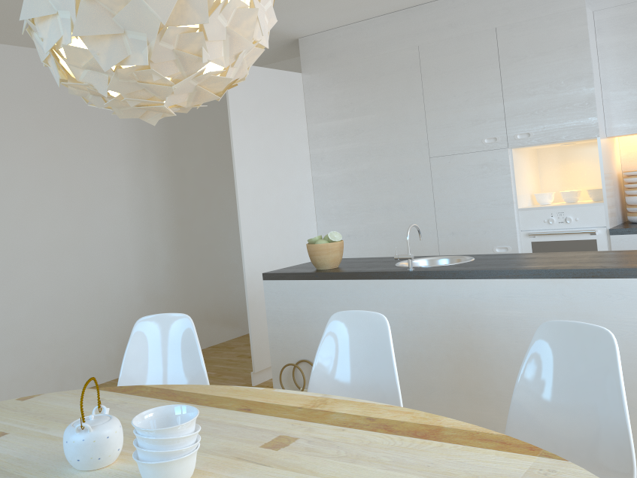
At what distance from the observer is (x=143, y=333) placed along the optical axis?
2.93 meters

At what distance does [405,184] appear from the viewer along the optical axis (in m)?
5.16

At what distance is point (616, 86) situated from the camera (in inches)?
174

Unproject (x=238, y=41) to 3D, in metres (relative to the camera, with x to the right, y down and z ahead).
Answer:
(-0.19, -0.47, 1.54)

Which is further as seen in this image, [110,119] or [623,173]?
[110,119]

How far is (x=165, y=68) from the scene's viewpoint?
4.85 ft

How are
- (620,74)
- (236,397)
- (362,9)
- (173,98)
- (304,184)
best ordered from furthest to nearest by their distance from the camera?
1. (304,184)
2. (362,9)
3. (620,74)
4. (236,397)
5. (173,98)

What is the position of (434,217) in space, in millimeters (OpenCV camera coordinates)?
(873, -161, 5052)

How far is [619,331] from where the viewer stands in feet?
8.84

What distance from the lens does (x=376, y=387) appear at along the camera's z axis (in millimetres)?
2475

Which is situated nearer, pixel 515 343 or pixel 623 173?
pixel 515 343

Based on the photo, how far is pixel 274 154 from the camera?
5243 mm

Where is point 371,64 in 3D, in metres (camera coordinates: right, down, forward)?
(0.42, -1.38, 5.20)

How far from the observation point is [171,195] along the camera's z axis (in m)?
6.14

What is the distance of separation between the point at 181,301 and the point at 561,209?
11.3 ft

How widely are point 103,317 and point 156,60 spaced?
4.41 meters

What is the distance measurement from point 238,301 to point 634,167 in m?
3.87

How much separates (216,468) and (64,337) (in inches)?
156

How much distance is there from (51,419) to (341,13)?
375cm

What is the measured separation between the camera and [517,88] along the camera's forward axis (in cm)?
458

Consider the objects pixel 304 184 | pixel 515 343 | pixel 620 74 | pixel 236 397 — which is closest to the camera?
pixel 236 397

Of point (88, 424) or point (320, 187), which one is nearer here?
point (88, 424)

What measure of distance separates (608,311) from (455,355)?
71 centimetres
